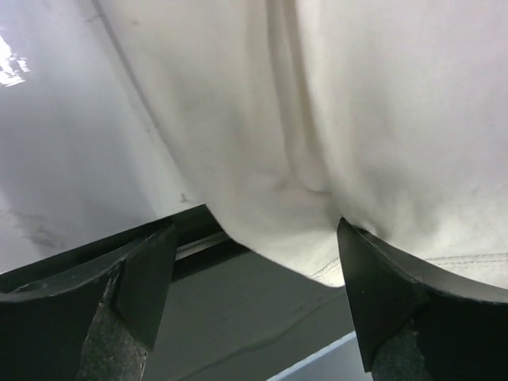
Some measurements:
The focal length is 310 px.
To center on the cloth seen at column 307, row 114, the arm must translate right.
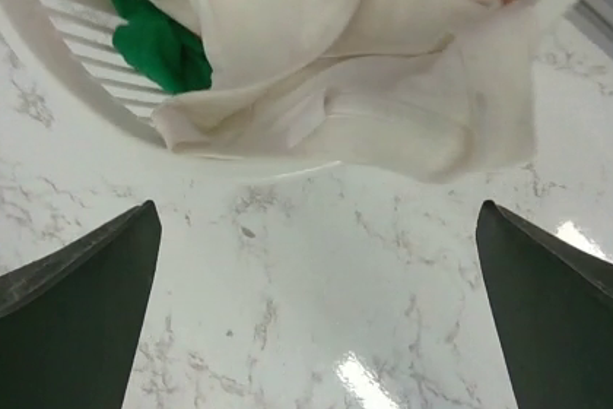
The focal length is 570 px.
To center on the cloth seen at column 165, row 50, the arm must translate left.
